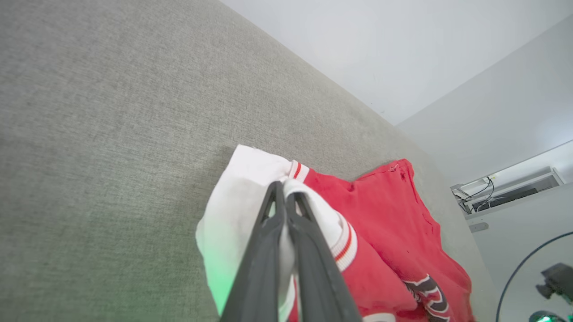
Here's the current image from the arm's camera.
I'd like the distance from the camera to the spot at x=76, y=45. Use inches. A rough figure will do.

6 inches

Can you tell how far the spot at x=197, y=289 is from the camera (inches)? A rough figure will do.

5 inches

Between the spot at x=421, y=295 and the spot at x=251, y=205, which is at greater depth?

the spot at x=421, y=295

